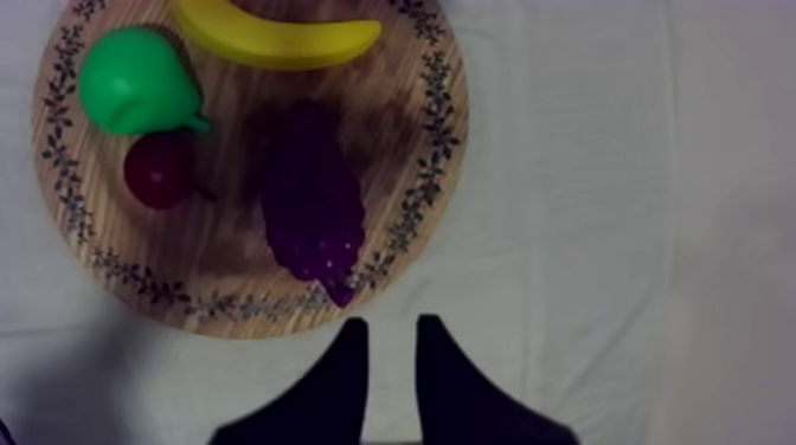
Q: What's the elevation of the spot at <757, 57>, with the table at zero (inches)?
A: 3.1
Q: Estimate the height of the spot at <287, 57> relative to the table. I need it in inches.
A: 1.2
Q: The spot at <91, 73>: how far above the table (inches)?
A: 2.0
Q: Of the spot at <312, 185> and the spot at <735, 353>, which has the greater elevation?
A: spot at <735, 353>
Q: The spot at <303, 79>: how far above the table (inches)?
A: 0.0
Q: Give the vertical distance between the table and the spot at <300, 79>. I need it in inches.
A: 0.0
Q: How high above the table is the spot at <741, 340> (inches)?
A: 3.5
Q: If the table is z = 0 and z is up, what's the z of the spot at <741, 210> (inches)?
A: 2.5
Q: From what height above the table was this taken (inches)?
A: 12.0
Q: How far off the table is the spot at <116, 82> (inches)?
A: 2.2
